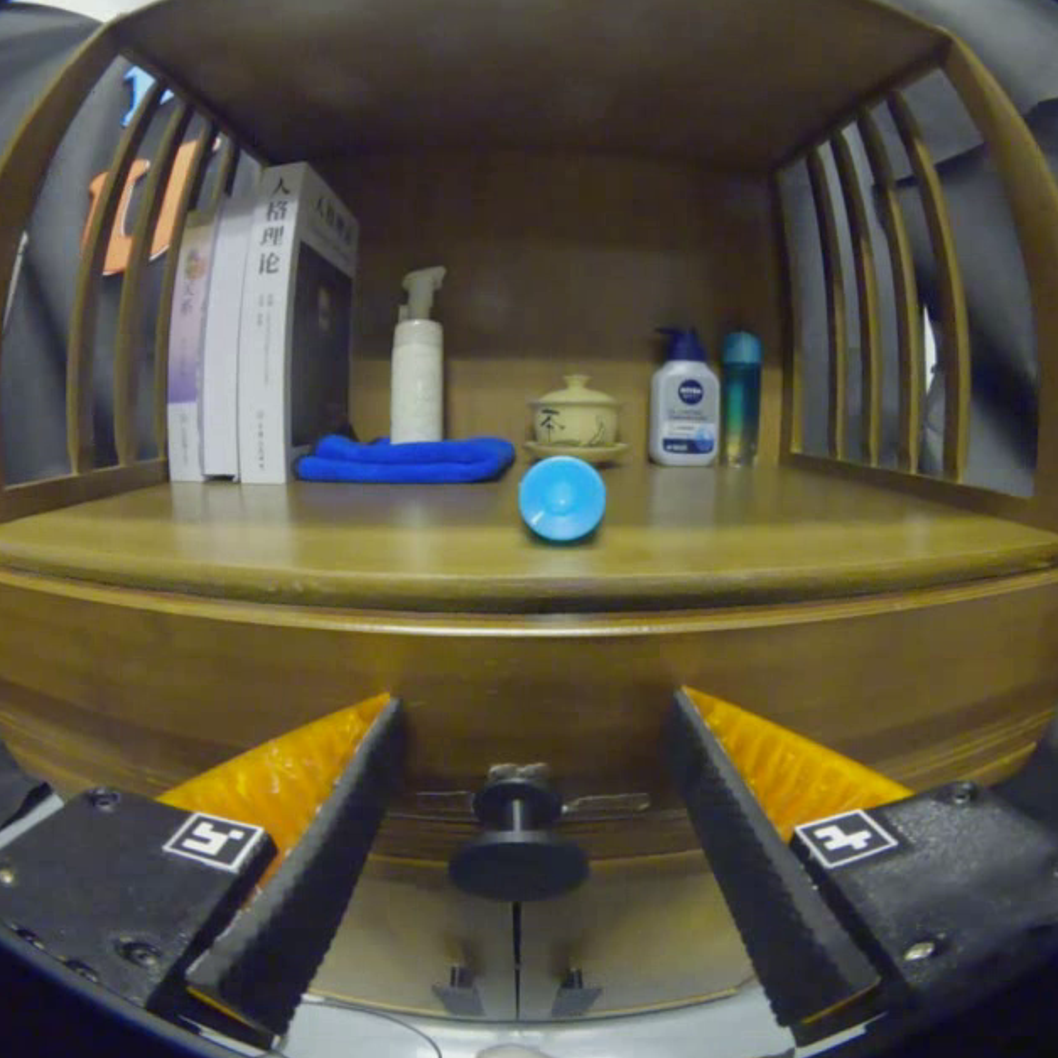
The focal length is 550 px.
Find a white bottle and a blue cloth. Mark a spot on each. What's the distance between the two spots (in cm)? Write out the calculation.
White bottle: at (685, 387), depth: about 45.2 cm
Blue cloth: at (476, 459), depth: about 36.1 cm
Difference in the image plane: about 18.6 cm
Depth difference = 45.2 - 36.1 = 9.1 cm
Total distance = sqrt(difference in the image plane^2 + depth difference^2) = sqrt(18.6^2 + 9.1^2) = 20.7 cm
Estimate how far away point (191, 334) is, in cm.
31.5
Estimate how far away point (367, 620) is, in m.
0.142
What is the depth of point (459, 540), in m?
0.199
